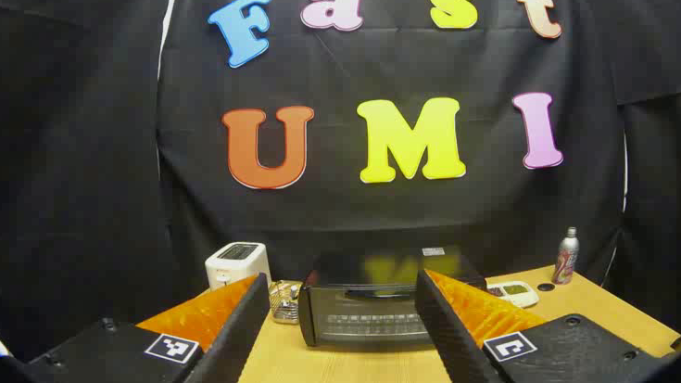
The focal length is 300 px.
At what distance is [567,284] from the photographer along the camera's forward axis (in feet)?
1.878

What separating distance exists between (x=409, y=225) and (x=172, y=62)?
1031mm

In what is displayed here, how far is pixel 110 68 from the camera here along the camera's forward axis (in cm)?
62.0

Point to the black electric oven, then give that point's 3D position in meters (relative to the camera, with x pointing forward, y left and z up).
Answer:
(364, 311), at (0.469, -0.039, -0.233)

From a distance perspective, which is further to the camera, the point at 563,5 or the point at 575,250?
the point at 563,5

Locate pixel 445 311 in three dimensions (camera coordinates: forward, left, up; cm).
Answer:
(10.6, -4.1, -5.6)

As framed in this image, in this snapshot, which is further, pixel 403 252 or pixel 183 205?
pixel 183 205

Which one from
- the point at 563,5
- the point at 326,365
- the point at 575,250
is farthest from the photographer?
the point at 563,5

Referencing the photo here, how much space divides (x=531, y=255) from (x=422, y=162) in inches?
20.66

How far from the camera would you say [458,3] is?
83.5 cm

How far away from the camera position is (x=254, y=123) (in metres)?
0.883

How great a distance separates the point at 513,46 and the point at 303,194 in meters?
0.938

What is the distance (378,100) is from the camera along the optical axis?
0.878m

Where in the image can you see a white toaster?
[236, 263]

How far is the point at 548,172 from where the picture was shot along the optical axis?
0.801 m

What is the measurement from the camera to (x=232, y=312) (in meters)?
0.107

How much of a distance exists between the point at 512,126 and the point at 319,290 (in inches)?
31.59

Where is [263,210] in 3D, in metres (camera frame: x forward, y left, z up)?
(0.891, 0.235, -0.069)

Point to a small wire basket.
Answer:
(285,302)

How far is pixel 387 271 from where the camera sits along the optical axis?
52.4 cm
